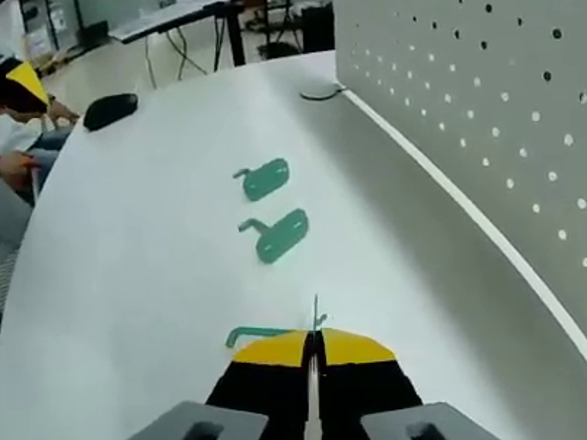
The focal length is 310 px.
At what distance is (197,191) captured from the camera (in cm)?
26.5

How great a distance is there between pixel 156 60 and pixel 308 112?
164.08 inches

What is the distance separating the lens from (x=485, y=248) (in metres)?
0.19

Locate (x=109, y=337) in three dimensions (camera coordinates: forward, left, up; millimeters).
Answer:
(171, 124, -82)

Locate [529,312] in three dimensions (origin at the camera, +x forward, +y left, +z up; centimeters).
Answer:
(15.1, -15.2, -6.6)

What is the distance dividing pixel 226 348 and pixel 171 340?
1.46 inches

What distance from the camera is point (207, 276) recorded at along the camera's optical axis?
0.20 metres

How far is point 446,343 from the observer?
0.500 ft

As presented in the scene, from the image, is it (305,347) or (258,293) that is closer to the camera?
(305,347)

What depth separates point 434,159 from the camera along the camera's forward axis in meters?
0.24

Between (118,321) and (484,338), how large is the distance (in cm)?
23.4

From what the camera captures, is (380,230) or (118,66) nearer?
(380,230)

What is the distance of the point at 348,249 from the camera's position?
0.683ft

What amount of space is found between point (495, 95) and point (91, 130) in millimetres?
513

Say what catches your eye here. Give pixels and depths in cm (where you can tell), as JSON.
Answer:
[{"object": "green hook assembly", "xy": [255, 331], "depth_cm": 17.3}, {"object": "plate", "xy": [571, 45]}]

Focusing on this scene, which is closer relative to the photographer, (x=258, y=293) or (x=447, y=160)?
(x=258, y=293)

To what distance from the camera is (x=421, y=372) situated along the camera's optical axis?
0.14m

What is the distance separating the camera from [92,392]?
142 millimetres
